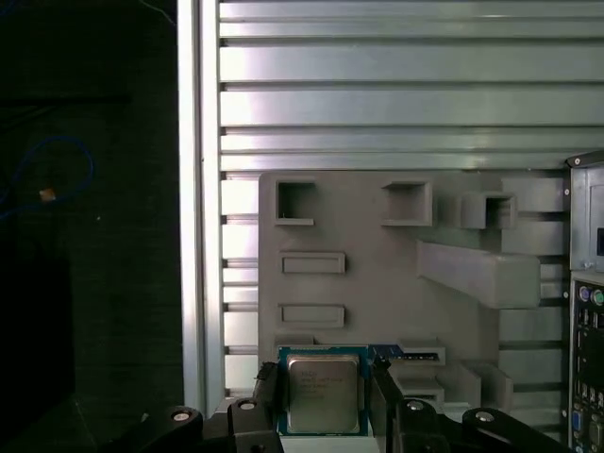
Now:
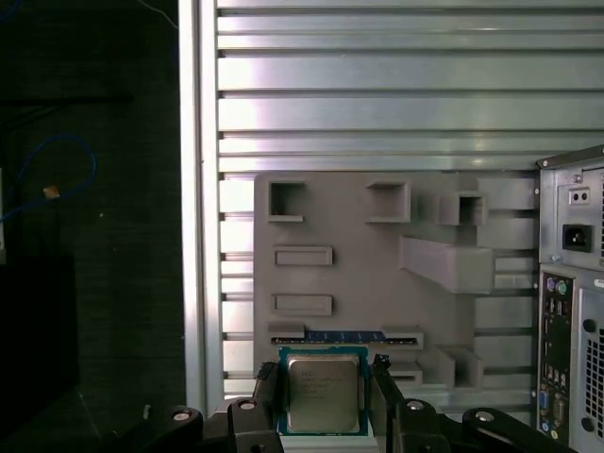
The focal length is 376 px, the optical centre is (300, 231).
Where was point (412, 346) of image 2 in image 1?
[433, 362]
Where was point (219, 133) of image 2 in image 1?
[221, 129]
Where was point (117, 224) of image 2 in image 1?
[115, 227]
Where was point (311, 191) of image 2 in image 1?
[322, 191]
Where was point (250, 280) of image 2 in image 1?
[255, 289]
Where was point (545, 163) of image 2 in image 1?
[576, 161]
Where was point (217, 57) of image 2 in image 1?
[219, 46]
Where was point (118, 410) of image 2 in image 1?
[115, 418]
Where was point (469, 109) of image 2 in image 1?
[492, 103]
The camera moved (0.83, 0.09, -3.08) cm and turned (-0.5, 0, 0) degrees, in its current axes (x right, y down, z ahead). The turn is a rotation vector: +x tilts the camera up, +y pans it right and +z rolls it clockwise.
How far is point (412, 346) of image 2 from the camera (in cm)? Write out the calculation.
In image 1: (433, 362)
Lens distortion: small
Without the rotation = (433, 362) rotated by (0.5, 0, 0) degrees = (433, 358)
Parallax in x = 433 − 412 = 21 px
Pixels from centre = 433 − 300 = 133 px
Depth = (focal length × move right − pixels from centre × move ahead) / parallax = (376 × 0.83 − 133 × (-3.08)) / 21 = (312.08 − (-409.64)) / 21 = 721.72 / 21 = 34.4 cm
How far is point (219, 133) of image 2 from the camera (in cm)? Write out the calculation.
In image 1: (221, 129)
Lens distortion: small
Without the rotation = (221, 129) rotated by (0.5, 0, 0) degrees = (221, 125)
Parallax in y = 125 − 133 = -8 px, too small to triangulate
Estimated depth ≈ 37.1 cm
